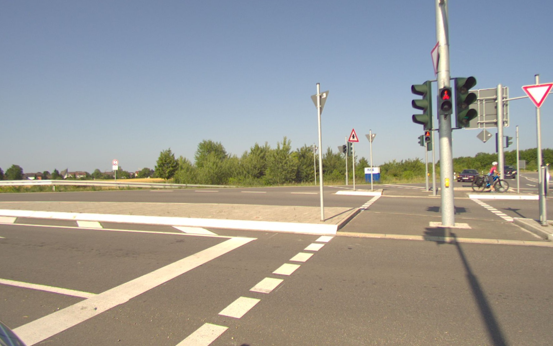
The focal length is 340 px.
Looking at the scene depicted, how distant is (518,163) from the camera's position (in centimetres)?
1650

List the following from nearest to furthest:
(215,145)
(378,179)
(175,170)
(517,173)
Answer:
(517,173), (378,179), (175,170), (215,145)

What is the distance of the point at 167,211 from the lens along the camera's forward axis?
1053 cm

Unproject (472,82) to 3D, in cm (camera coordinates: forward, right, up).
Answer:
(778, 451, 204)

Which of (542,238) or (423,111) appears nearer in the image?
(542,238)

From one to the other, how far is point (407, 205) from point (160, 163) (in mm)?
30933

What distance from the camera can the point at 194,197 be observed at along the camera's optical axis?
56.2ft

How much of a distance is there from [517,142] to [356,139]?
767cm

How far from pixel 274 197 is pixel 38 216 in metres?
9.63

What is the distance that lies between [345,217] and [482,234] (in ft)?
9.93

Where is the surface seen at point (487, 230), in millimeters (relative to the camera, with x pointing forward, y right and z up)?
(7236, 4497, -1181)

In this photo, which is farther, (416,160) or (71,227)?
(416,160)

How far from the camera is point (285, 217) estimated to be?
28.3ft

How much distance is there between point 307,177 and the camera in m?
41.3

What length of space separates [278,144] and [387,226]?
104 feet

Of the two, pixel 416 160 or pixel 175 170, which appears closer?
pixel 175 170

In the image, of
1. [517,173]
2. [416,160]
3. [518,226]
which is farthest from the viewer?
[416,160]

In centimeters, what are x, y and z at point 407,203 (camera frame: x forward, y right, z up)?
(1373, 530, -121)

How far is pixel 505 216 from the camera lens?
31.1ft

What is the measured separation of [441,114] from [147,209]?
910 centimetres

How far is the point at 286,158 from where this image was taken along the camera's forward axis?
38.3 m

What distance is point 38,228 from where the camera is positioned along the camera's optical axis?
875cm

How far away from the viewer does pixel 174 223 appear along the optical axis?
881 centimetres
